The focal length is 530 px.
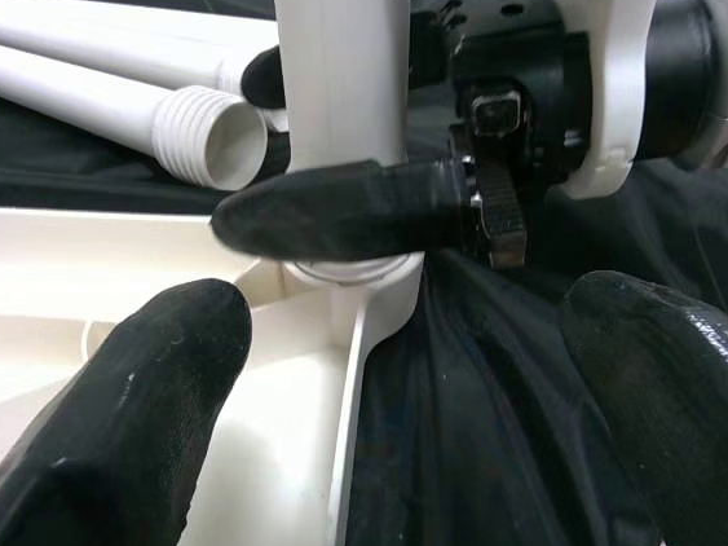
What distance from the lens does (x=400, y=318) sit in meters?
0.191

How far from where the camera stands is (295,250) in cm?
13.0

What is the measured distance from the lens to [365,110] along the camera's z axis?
137 millimetres

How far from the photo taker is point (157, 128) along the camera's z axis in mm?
241

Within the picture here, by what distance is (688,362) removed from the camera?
6.7 cm

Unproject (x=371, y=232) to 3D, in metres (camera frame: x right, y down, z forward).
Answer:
(0.002, -0.010, 0.121)

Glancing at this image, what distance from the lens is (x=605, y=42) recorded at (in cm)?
11.3

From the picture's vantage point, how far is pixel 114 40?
31.2cm

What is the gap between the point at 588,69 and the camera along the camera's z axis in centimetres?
11.9

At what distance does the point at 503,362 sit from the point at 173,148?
168 mm

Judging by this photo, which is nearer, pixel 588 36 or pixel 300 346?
pixel 588 36

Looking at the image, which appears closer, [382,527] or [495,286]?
[382,527]

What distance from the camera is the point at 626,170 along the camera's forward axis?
0.129m

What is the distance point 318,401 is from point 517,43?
119mm

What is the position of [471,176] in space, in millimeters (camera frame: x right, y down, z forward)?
(25, -23, 123)

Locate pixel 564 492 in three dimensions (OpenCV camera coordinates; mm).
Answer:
(58, 64, 153)

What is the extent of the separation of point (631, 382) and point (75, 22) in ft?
1.273

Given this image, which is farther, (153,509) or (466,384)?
(466,384)

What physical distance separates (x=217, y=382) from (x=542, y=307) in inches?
5.85

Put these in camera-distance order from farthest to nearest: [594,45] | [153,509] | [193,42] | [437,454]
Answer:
[193,42]
[437,454]
[594,45]
[153,509]

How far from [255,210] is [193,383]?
0.210 ft

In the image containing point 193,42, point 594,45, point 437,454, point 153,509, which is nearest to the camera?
point 153,509

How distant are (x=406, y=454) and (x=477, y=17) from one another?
12.4cm
